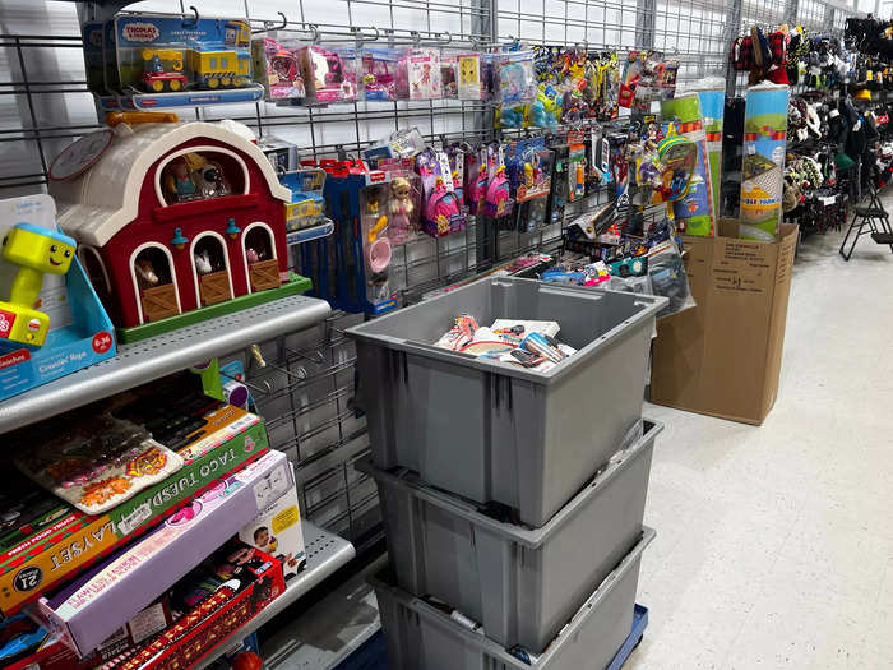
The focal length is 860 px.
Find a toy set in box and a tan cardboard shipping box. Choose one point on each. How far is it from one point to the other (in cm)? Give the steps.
Toy set in box: pixel (162, 554), depth ≈ 116.8 cm
Tan cardboard shipping box: pixel (727, 327), depth ≈ 291.4 cm
Offset in the image plane ≈ 137.4 cm
Depth offset = 291.4 - 116.8 = 174.6 cm
Straight-line distance = √(offset in the image plane² + depth offset²) = √(137.4² + 174.6²) = 222.2 cm
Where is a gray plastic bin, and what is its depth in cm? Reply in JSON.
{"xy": [505, 398], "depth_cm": 146.5}
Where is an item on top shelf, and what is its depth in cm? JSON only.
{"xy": [180, 226], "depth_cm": 123.5}
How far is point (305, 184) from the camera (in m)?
1.63
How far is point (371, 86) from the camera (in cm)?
189.2
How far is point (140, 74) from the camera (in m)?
1.31
